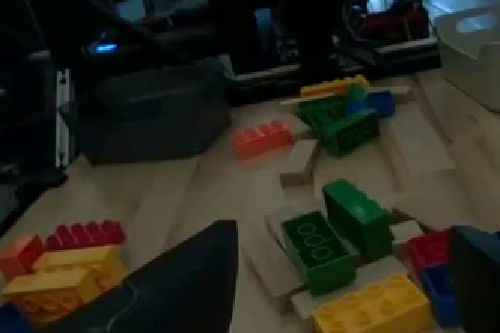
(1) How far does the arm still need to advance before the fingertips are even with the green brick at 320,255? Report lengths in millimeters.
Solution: 178 mm
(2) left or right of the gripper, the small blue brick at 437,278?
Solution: Right
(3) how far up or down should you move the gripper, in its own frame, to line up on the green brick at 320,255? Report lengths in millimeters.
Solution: 114 mm down
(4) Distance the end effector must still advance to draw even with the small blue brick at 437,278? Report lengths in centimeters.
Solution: 15.7 cm
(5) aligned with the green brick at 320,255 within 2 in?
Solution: No
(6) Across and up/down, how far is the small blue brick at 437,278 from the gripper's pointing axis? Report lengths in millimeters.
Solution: 71 mm to the right; 117 mm down
